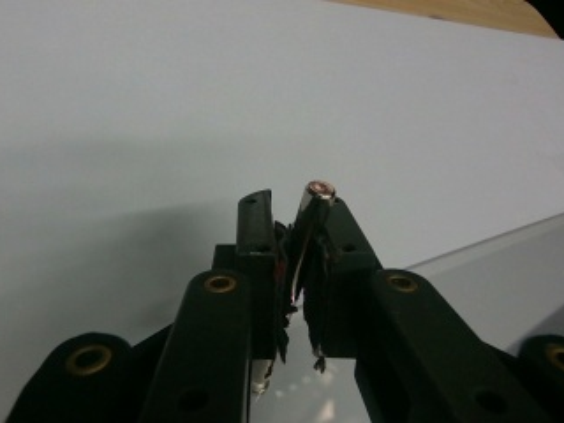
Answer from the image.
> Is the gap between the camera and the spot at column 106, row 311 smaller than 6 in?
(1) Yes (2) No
1
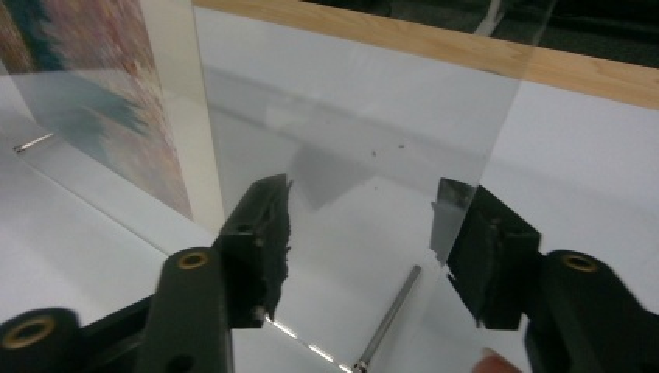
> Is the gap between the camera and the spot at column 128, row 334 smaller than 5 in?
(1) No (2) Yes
2
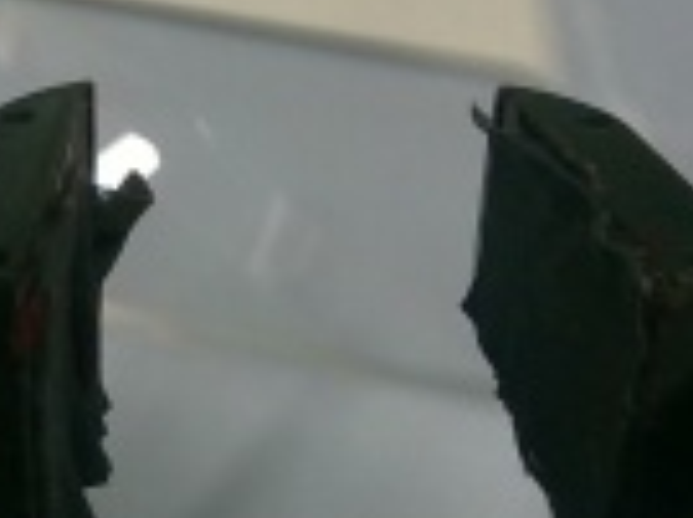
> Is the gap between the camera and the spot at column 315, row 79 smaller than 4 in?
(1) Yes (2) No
2
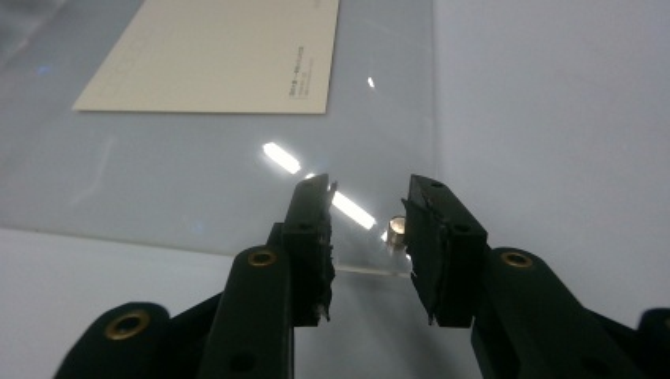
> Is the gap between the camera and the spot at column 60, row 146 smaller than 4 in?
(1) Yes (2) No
2
